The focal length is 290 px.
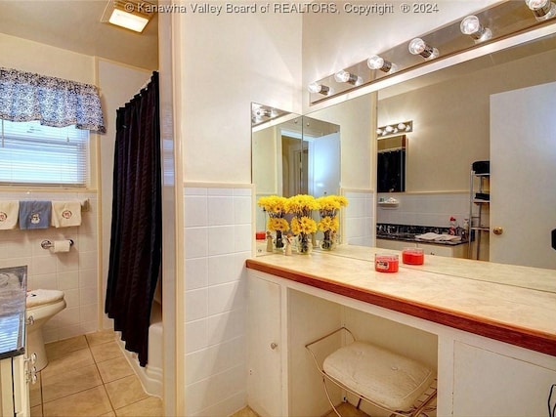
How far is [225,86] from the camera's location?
1.52m

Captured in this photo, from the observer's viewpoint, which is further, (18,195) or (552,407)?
(18,195)

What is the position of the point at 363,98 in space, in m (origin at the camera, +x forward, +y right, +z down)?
(1.58, 0.47, -0.60)

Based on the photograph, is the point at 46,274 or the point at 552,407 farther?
the point at 46,274

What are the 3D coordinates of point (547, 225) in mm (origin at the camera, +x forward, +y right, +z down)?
(1042, 976, 60)

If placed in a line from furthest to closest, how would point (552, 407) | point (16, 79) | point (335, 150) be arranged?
point (16, 79)
point (335, 150)
point (552, 407)

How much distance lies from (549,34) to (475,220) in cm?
70

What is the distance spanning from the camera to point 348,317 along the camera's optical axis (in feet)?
5.35

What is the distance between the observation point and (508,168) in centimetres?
113

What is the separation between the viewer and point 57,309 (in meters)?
2.05

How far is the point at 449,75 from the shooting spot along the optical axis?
127 cm

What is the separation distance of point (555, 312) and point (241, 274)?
4.11 ft

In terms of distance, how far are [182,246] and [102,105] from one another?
197cm

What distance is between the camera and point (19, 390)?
2.57 ft

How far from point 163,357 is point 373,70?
5.91 ft

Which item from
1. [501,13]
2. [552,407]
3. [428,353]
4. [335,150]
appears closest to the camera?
[552,407]

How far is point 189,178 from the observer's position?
55.3 inches

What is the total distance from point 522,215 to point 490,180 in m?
0.17

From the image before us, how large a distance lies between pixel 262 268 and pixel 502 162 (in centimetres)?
113

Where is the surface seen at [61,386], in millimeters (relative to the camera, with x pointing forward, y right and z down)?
(1850, -1366, 1120)

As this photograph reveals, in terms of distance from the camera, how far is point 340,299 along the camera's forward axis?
112 cm

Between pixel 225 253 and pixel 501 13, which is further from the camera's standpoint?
pixel 225 253

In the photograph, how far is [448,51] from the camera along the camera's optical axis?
4.09 ft
